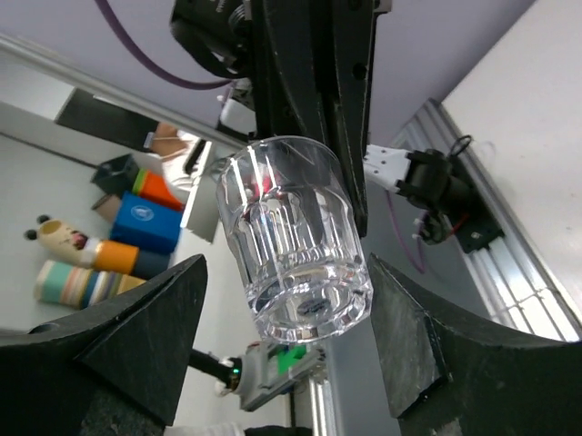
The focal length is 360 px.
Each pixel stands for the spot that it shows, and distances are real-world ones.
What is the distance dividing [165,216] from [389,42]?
240.9cm

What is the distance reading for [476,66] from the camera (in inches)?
28.43

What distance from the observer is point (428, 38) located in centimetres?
71.8

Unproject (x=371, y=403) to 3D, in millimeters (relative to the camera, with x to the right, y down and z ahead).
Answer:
(141, 359, 677)

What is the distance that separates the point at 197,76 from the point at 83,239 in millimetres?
2166

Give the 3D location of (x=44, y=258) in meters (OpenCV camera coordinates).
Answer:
(-1.740, 0.290, 2.419)

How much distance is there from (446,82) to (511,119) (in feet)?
0.748

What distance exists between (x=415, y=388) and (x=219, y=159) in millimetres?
1023

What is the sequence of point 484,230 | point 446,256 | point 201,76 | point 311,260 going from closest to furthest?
point 311,260 < point 484,230 < point 446,256 < point 201,76

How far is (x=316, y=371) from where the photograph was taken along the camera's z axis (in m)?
0.869

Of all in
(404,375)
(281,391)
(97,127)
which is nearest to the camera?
(404,375)

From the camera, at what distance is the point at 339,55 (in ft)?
0.577

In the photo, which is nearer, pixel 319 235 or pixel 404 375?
pixel 404 375

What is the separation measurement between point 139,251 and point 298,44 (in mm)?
2713

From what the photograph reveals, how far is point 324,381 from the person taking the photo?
831 millimetres

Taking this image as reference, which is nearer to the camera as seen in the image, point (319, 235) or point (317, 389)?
point (319, 235)

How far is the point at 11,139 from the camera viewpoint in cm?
277.6

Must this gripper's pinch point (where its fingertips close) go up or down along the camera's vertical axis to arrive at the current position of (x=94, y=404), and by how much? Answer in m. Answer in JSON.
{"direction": "down", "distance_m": 0.018}

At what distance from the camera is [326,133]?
0.176 metres

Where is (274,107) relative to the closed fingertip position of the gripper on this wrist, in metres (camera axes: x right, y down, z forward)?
(-0.008, -0.080, 0.053)

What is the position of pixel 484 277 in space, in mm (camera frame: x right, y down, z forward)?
(289, 95, 549)

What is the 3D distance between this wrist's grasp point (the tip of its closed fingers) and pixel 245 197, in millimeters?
31

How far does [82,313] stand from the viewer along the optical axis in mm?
83

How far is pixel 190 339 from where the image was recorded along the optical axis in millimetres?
124

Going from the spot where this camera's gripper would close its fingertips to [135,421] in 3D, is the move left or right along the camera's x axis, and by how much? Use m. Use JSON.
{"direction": "left", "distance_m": 0.034}

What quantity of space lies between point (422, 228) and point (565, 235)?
0.800 feet
